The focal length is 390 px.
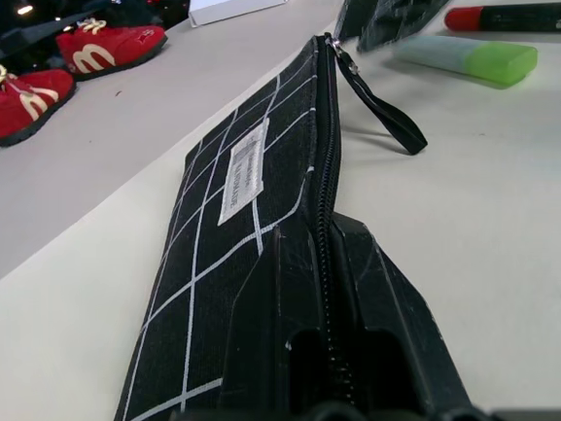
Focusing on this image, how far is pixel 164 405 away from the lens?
0.117 metres

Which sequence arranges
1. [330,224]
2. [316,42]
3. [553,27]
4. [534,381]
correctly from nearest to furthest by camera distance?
1. [330,224]
2. [534,381]
3. [316,42]
4. [553,27]

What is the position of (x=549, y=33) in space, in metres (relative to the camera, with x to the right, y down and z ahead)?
(0.188, -0.124, 0.260)

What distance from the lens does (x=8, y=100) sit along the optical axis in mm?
496

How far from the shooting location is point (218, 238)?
0.491 ft

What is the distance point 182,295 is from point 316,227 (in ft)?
0.255

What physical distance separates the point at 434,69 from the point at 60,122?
484mm

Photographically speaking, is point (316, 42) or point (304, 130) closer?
point (304, 130)

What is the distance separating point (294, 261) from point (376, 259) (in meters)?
0.016

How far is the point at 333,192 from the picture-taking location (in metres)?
0.113

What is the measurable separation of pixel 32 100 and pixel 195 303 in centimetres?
52.9

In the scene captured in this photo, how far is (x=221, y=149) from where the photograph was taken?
8.34 inches

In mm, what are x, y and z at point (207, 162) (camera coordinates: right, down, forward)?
(-41, -27, 217)

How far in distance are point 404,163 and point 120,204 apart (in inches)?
8.06

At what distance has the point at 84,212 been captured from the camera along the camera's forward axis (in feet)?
0.990

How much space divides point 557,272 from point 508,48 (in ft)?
0.511

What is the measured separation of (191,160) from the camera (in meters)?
0.249

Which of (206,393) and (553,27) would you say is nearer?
(206,393)

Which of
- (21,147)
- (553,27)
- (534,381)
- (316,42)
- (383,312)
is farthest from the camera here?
(21,147)

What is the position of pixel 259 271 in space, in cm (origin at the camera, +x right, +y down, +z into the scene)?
(-0.4, 1.2, 7.3)

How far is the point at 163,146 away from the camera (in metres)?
0.340

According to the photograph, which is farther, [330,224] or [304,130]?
[304,130]

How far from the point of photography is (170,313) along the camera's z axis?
14.4 cm
